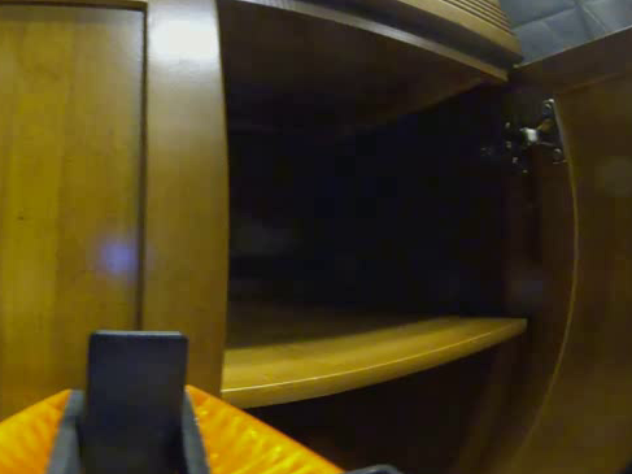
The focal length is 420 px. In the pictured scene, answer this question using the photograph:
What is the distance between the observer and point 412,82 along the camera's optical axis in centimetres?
32.9

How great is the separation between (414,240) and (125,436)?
388 millimetres

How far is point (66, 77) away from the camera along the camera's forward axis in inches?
4.77

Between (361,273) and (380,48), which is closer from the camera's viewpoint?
(380,48)

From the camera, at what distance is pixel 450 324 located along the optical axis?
1.198 feet

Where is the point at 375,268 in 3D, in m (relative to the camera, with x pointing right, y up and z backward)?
(0.074, -0.042, -0.502)

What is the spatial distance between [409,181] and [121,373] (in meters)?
0.399

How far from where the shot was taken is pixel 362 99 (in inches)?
15.13

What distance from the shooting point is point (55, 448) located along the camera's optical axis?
0.270 feet

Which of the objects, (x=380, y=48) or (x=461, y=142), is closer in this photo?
(x=380, y=48)

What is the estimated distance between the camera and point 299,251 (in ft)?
1.955

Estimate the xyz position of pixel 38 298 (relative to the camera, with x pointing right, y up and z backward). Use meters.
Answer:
(-0.093, -0.027, -0.118)

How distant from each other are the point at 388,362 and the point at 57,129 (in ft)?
0.794

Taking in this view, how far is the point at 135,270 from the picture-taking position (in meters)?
0.138

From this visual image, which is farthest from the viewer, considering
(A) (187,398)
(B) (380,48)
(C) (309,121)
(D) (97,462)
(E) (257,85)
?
(C) (309,121)

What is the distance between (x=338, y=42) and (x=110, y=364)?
244mm

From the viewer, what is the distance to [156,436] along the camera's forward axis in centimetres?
10.5

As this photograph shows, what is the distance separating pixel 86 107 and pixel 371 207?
1.355 feet

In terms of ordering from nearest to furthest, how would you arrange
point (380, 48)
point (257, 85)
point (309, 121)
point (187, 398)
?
point (187, 398)
point (380, 48)
point (257, 85)
point (309, 121)

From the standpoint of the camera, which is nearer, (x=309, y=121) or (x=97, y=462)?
(x=97, y=462)

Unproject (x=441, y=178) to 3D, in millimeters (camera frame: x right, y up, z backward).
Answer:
(133, 60, -412)

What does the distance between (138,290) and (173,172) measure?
0.167 ft

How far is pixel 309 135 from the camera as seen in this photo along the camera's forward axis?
56.2 centimetres
